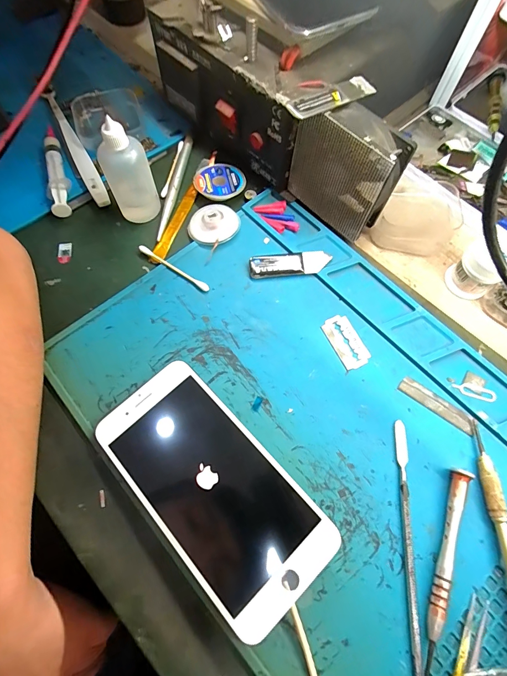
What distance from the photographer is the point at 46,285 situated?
0.280 metres

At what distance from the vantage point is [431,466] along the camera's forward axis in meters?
0.230

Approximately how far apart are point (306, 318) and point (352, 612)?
188 millimetres

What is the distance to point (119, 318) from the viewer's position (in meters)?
0.267

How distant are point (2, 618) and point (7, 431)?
9.7 cm

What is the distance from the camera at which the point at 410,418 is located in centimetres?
24.2

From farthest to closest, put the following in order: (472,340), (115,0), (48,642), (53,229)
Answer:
1. (115,0)
2. (53,229)
3. (472,340)
4. (48,642)

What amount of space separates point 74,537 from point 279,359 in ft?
0.575

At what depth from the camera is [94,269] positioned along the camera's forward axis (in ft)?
0.944

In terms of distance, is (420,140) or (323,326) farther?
(420,140)

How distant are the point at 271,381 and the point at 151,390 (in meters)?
0.084

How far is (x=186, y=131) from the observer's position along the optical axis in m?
0.336

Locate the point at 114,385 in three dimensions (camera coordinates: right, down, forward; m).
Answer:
(-0.099, 0.034, 0.247)

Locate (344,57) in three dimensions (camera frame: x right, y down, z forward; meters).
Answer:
(0.069, -0.211, 0.259)

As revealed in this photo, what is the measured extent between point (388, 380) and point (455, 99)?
1.011 ft

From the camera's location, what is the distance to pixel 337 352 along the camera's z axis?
260 mm

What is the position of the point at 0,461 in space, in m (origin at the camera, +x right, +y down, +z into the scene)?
(-0.142, 0.069, 0.193)

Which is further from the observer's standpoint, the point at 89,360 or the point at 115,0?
the point at 115,0

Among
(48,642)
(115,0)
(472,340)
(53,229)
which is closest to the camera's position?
(48,642)

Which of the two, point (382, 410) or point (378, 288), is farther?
point (378, 288)

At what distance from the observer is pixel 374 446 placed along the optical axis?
234mm

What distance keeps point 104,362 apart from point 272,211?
0.189 meters

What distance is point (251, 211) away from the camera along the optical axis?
0.997 feet
